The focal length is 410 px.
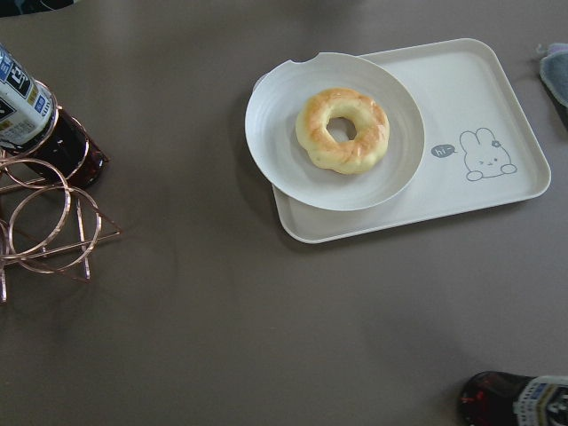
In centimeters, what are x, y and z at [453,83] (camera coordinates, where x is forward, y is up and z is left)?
(50.6, 16.1, -20.8)

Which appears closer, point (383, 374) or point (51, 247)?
point (383, 374)

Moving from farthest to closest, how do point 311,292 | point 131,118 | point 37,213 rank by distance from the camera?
point 131,118, point 37,213, point 311,292

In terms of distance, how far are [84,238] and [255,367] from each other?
226mm

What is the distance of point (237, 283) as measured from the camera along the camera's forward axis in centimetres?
42.7

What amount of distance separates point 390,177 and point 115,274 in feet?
1.028

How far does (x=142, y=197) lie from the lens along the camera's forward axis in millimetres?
459

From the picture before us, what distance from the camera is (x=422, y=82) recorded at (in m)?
0.507

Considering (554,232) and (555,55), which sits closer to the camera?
(554,232)

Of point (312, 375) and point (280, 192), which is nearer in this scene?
point (312, 375)

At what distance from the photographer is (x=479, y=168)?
469 mm

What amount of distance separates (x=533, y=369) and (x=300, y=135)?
32.9 centimetres

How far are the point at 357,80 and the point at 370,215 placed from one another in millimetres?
166

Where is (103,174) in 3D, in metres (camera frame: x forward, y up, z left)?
(0.468, 0.047, 0.205)

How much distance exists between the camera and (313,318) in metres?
0.416

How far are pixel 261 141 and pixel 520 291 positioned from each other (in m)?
0.314

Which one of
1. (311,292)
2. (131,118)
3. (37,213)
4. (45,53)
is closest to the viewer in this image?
(311,292)

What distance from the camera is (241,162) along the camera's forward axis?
472 millimetres

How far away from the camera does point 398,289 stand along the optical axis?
42.4 centimetres

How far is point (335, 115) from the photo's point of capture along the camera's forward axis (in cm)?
46.4

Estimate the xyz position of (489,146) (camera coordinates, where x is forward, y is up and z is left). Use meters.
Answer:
(0.478, 0.079, -0.237)

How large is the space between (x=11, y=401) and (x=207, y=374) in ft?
0.618

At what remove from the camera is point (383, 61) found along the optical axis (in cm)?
51.5
